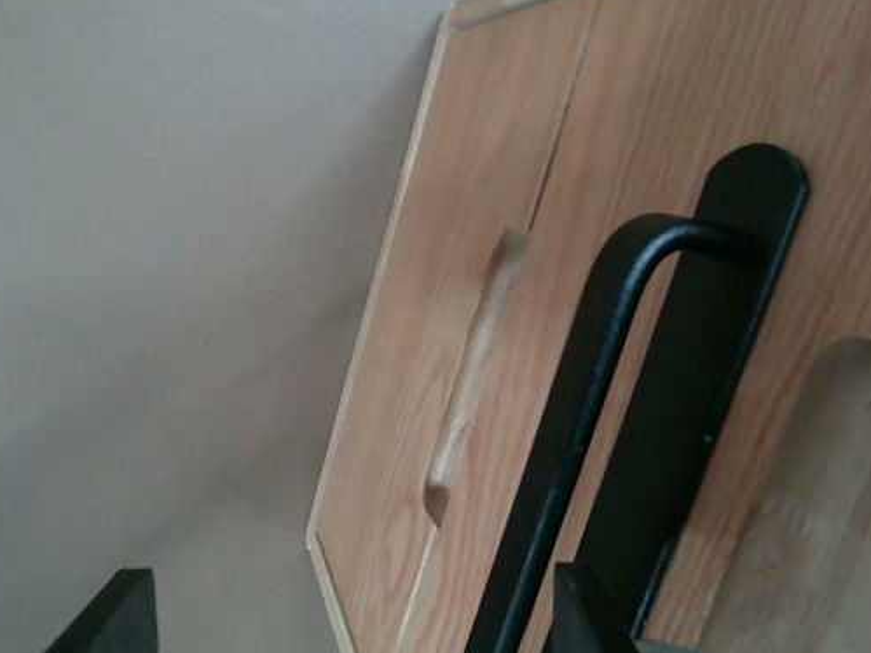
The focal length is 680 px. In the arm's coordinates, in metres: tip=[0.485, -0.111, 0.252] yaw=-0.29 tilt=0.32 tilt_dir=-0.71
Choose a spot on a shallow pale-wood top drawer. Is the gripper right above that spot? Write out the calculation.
Shallow pale-wood top drawer: pixel (840, 274)
Spot straight below the gripper: (253, 308)
Gap right in the picture ~ 0.100 m
Gap up in the picture ~ 0.066 m
Picture right, in the arm's axes = (cos(yaw), sin(yaw)) = (cos(-0.29), sin(-0.29)) = (0.958, -0.286)
Picture up, in the arm's axes = (-sin(yaw), cos(yaw)) = (0.286, 0.958)
Move = gap right * picture right + gap up * picture up = 0.100 * (0.958, -0.286) + 0.066 * (0.286, 0.958) = (0.115, 0.035) m
Goal = tip + move = (0.485, -0.111) + (0.115, 0.035) = (0.600, -0.076) m
Distance to move = sqrt(0.115**2 + 0.035**2) = 0.120 m
Lined up (within 0.02 m)? 0.120 >= 0.02, so no
